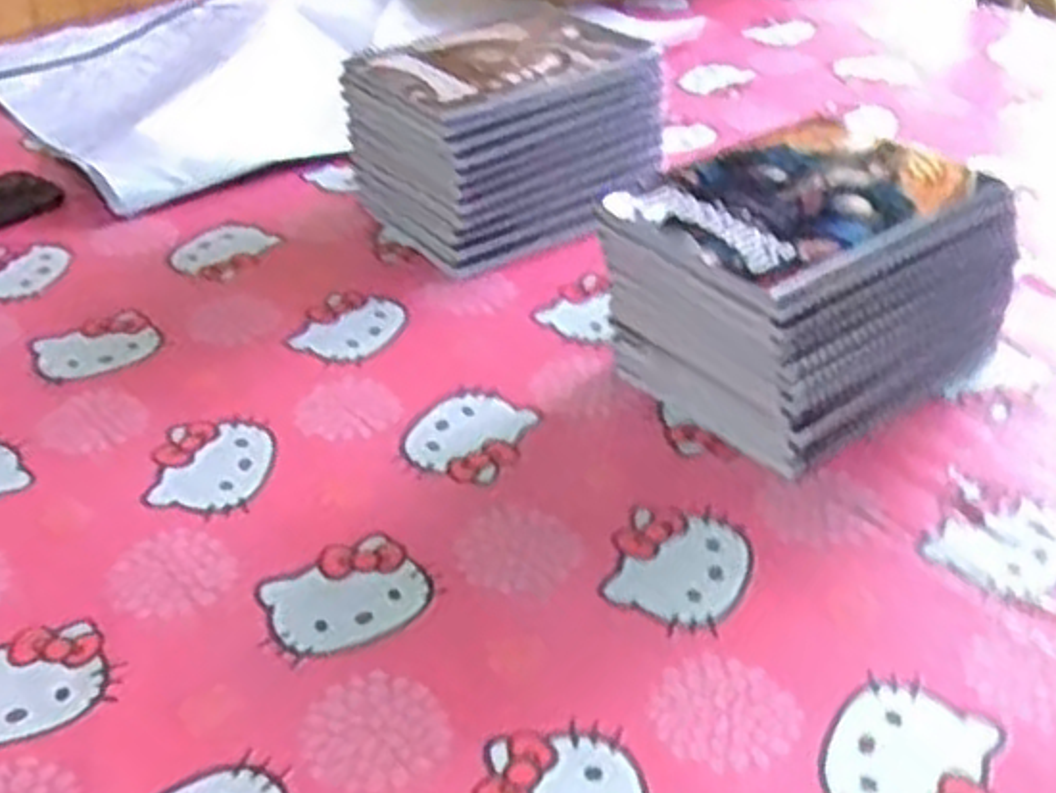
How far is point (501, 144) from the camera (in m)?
0.948
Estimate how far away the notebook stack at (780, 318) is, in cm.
78.6
